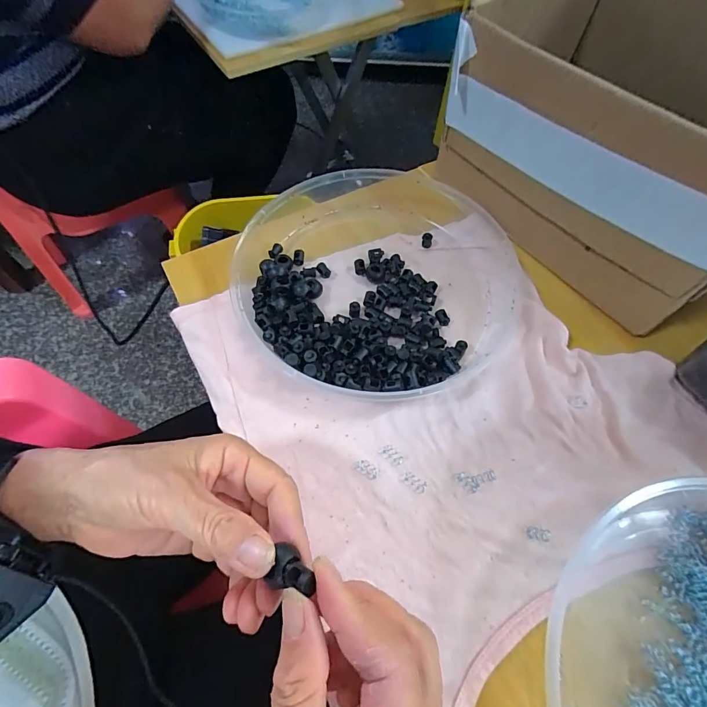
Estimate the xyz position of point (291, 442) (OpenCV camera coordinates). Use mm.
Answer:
(-46, 66, 283)

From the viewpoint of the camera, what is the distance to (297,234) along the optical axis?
1.255 ft

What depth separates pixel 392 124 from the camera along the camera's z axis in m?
1.475

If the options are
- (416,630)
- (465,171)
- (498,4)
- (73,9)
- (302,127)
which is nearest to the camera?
(416,630)

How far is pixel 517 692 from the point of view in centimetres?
21.8

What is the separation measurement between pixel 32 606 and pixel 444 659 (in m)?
0.223

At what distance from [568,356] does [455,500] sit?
0.152 meters

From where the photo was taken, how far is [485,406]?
297 mm

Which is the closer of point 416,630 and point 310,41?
point 416,630

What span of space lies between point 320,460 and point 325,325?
0.111m

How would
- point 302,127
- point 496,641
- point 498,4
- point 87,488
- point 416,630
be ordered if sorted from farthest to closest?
point 302,127 → point 498,4 → point 496,641 → point 87,488 → point 416,630

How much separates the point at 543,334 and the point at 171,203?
2.291ft

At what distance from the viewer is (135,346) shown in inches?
35.49

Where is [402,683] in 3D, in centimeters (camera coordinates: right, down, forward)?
(1.7, 11.4, 13.2)

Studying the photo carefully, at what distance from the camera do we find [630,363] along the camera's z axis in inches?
12.15

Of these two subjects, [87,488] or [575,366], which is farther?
[575,366]

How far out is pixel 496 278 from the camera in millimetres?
353

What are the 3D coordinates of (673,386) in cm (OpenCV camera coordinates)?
(26.1, 2.7, 31.1)

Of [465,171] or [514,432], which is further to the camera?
[465,171]

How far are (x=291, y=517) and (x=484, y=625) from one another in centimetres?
14.4

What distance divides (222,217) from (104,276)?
1.873 feet

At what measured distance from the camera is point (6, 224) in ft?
2.318

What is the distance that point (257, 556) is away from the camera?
166mm
